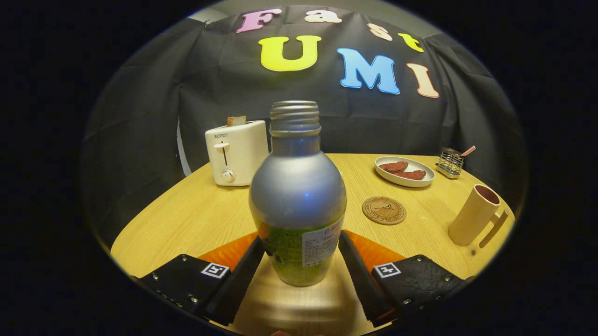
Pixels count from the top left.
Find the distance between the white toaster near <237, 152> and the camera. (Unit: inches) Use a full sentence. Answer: The white toaster near <237, 152> has a depth from the camera of 11.5 in.
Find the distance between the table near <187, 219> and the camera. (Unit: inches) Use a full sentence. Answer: The table near <187, 219> has a depth from the camera of 8.5 in.
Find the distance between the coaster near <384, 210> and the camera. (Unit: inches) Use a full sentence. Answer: The coaster near <384, 210> has a depth from the camera of 9.4 in.
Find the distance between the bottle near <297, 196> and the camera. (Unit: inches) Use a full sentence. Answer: The bottle near <297, 196> has a depth from the camera of 2.9 in.
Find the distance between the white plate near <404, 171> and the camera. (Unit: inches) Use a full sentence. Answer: The white plate near <404, 171> has a depth from the camera of 15.0 in.
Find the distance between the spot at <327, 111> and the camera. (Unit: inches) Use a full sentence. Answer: The spot at <327, 111> has a depth from the camera of 24.3 in.
